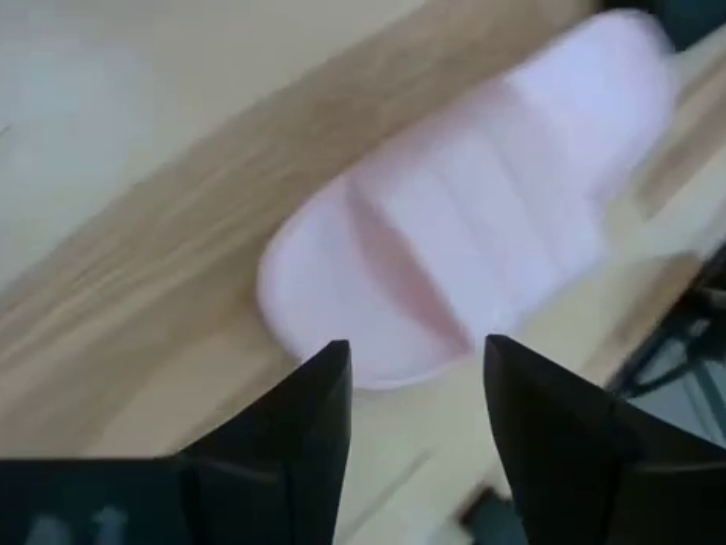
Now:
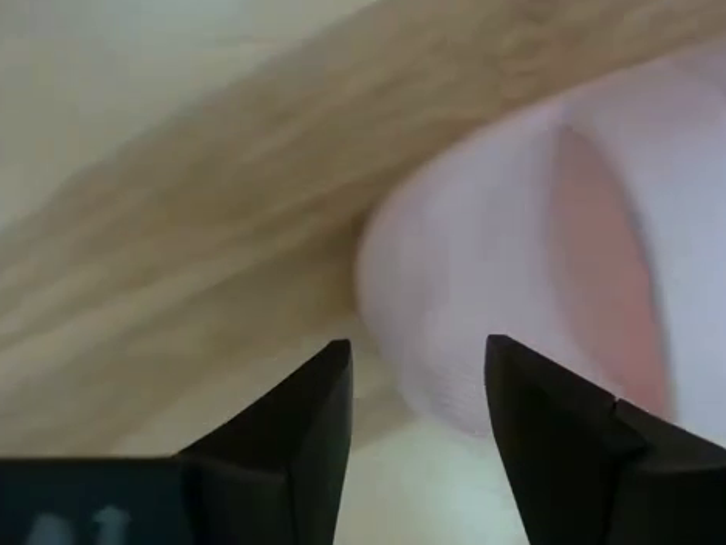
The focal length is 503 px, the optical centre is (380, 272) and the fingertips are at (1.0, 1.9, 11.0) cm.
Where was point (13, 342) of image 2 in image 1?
[34, 350]
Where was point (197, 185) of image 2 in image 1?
[146, 232]
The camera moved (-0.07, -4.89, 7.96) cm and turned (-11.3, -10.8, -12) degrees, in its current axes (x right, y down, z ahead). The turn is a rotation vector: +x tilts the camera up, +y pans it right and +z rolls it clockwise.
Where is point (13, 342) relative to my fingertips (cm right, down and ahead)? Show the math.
Same point in image 1: (34, 350)
Lens distortion: small
Corrected for the turn = (34, 350) rotated by (11.3, 10.8, 12) degrees = (160, 191)
Shift in y = 191 - 342 = -151 px
Pixels from centre = 191 - 272 = -81 px
Depth = (focal length * move down - pixels from centre * move ahead) / shift = (503 * (-4.89) - (-81) * 7.96) / (-151) = (-2459.67 - (-644.76)) / (-151) = -1814.91 / (-151) = 12.0 cm
Right of the camera: about -8.9 cm
Down from the camera: about 1.7 cm
Offset = (right, down, depth) - fingertips = (-8.9, 1.7, 12.0) - (1.0, 1.9, 11.0) = (-9.9, -0.2, 1.0) cm
Between the fingers? no
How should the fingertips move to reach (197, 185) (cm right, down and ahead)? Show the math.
Same point in image 1: (146, 232)
Lens distortion: small
Corrected for the turn = (146, 232) rotated by (11.3, 10.8, 12) degrees = (268, 98)
Shift in y = 98 - 185 = -87 px
Pixels from centre = 98 - 272 = -174 px
Depth = (focal length * move down - pixels from centre * move ahead) / shift = (503 * (-4.89) - (-174) * 7.96) / (-87) = (-2459.67 - (-1385.04)) / (-87) = -1074.63 / (-87) = 12.4 cm
Right of the camera = (x - centre x) * depth / focal length = (197 - 380) * 12.4 / 503 = -4.5 cm
Down from the camera = (y - centre y) * depth / focal length = (185 - 272) * 12.4 / 503 = -2.1 cm
Offset = (right, down, depth) - fingertips = (-4.5, -2.1, 12.4) - (1.0, 1.9, 11.0) = (-5.5, -4.0, 1.4) cm
Between the fingers? no
